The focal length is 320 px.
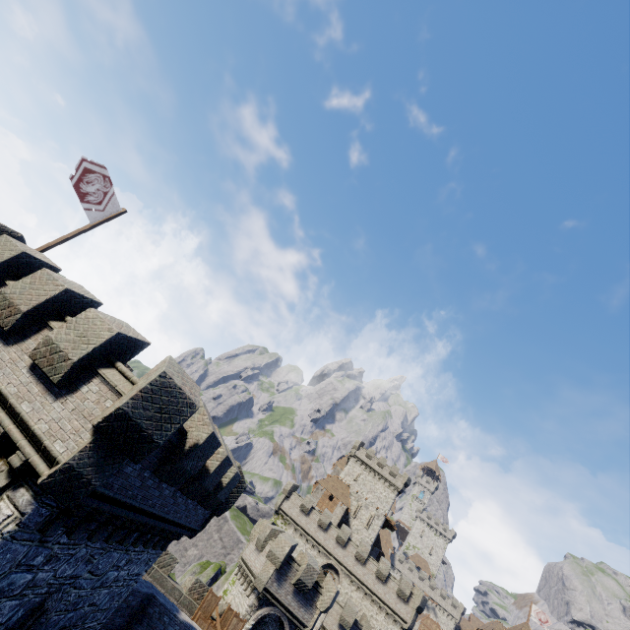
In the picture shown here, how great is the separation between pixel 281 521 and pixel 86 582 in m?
38.6

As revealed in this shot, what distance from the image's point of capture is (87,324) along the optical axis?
8438 millimetres

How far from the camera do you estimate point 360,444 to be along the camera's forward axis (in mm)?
60812

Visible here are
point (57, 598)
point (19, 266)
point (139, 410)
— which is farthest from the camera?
point (19, 266)

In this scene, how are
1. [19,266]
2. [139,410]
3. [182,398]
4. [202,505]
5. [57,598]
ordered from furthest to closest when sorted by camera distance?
[202,505]
[19,266]
[57,598]
[182,398]
[139,410]

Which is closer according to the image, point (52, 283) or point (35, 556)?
point (35, 556)

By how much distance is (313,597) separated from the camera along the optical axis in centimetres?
2467

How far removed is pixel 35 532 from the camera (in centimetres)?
696

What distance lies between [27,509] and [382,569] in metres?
45.4

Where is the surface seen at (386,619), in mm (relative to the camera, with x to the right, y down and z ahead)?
(8447, 36058, 37281)

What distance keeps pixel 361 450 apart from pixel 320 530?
20.2 metres

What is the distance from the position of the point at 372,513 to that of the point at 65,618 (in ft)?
177

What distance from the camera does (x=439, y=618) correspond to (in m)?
78.1

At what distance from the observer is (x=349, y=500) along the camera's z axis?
53969 mm

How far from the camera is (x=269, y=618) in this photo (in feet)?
85.7

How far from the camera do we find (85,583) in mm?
9742

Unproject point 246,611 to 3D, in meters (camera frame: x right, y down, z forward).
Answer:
(-4.97, 21.57, 22.89)

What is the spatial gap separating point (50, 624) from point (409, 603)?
43.1m

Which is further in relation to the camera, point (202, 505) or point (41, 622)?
point (202, 505)

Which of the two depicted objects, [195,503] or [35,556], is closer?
[35,556]

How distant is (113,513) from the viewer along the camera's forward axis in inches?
329

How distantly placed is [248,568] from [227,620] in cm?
401

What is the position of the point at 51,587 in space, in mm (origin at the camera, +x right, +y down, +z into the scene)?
(-7053, 7291, 8438)
